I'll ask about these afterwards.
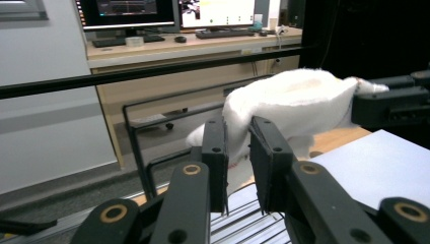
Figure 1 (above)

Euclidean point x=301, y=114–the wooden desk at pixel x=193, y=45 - 134.2 cm
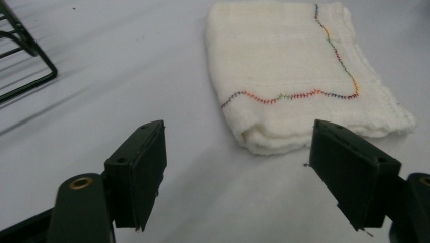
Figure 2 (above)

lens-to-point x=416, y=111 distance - 17.7 cm
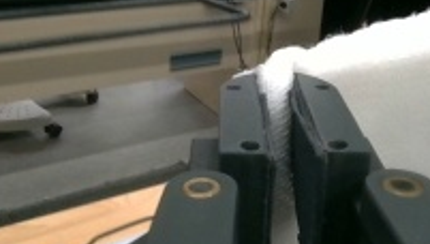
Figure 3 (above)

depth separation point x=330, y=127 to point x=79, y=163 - 162.7 cm
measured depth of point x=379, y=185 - 7.0 cm
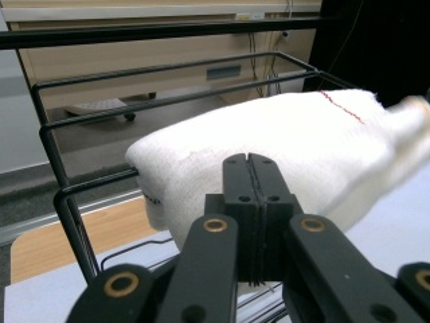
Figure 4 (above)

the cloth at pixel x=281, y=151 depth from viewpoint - 11.0 cm
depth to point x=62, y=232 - 42.9 cm
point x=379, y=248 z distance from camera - 42.5 cm
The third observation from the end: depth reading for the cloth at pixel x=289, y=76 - 16.7 cm
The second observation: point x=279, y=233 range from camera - 12.7 cm
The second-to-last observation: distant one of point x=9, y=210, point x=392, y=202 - point x=9, y=210
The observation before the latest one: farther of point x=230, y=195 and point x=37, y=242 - point x=37, y=242
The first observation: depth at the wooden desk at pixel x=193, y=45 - 136.6 cm
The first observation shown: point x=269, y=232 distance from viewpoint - 38.0 cm
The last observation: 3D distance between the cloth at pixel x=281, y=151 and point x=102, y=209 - 42.2 cm
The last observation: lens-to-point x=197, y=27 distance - 101.8 cm
